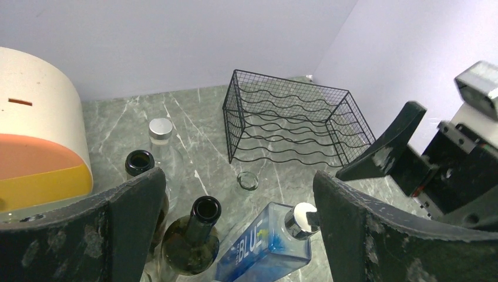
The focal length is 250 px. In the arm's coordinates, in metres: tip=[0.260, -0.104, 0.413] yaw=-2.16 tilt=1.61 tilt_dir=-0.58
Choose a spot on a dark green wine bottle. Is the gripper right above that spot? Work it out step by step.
Dark green wine bottle: at (191, 242)
Going straight down, the gripper lands at: (186, 269)
Gap right in the picture ~ -0.004 m
Gap up in the picture ~ 0.020 m
Picture right, in the arm's axes = (cos(yaw), sin(yaw)) = (cos(-2.16), sin(-2.16)) = (-0.556, -0.831)
Picture up, in the arm's axes = (-sin(yaw), cos(yaw)) = (0.831, -0.556)
Move = gap right * picture right + gap up * picture up = -0.004 * (-0.556, -0.831) + 0.020 * (0.831, -0.556) = (0.019, -0.008) m
Target = tip + move = (0.260, -0.104) + (0.019, -0.008) = (0.279, -0.112) m
Distance to move = sqrt(0.019**2 + (-0.008)**2) = 0.021 m
Lined up (within 0.02 m)? 0.021 >= 0.02, so no
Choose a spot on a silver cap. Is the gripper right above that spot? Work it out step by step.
Silver cap: at (301, 217)
Going straight down, the gripper lands at: (186, 269)
Gap right in the picture ~ 0.093 m
Gap up in the picture ~ 0.028 m
Picture right, in the arm's axes = (cos(yaw), sin(yaw)) = (cos(-2.16), sin(-2.16)) = (-0.556, -0.831)
Picture up, in the arm's axes = (-sin(yaw), cos(yaw)) = (0.831, -0.556)
Move = gap right * picture right + gap up * picture up = 0.093 * (-0.556, -0.831) + 0.028 * (0.831, -0.556) = (-0.028, -0.093) m
Target = tip + move = (0.260, -0.104) + (-0.028, -0.093) = (0.232, -0.197) m
Distance to move = sqrt((-0.028)**2 + (-0.093)**2) = 0.097 m
Lined up (within 0.02 m)? 0.097 >= 0.02, so no
